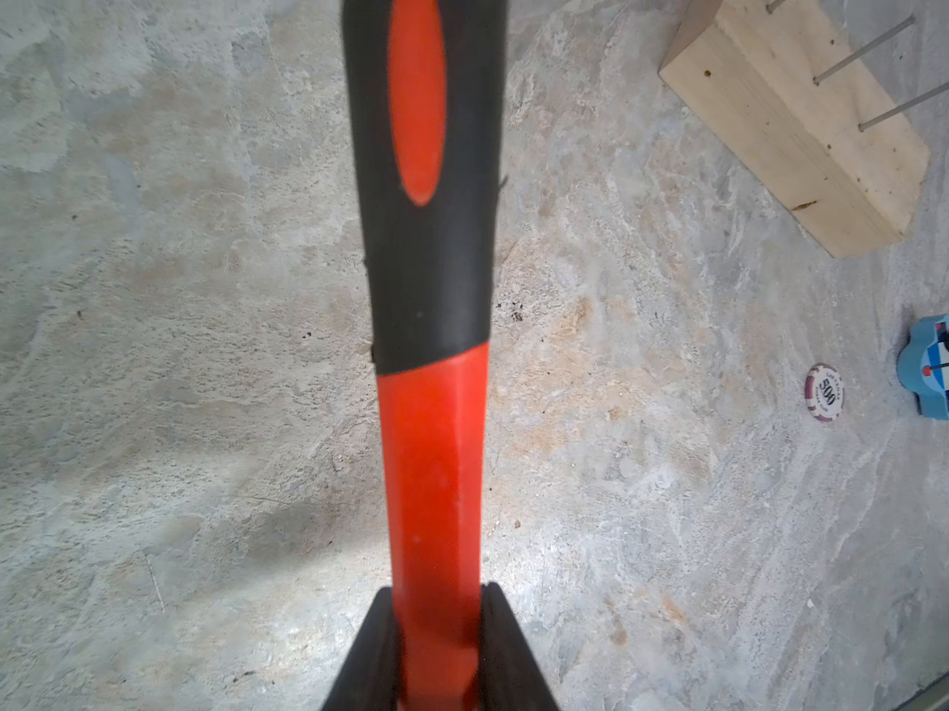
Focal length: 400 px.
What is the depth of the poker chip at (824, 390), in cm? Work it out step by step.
Physical span ≈ 4.0 cm
Endpoints: (824, 363), (824, 421)
Span in the image = 421 - 363 = 58 px
Distance = focal length * physical span / span in the image = 400 * 4.0 / 58 = 27.6 cm
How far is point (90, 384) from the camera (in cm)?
16.0
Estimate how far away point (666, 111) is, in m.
0.26
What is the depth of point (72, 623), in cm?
15.4
